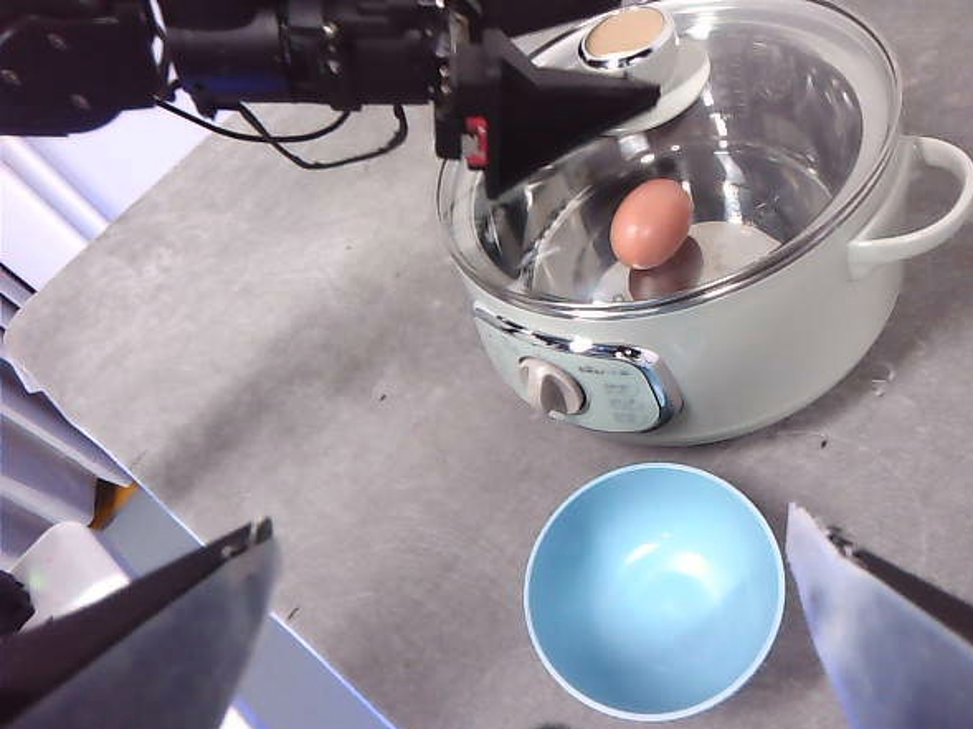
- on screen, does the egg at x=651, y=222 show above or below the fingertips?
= above
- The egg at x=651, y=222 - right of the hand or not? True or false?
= true
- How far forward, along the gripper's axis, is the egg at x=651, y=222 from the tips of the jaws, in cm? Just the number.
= 31.7
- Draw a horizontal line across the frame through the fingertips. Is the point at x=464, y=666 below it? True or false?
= true
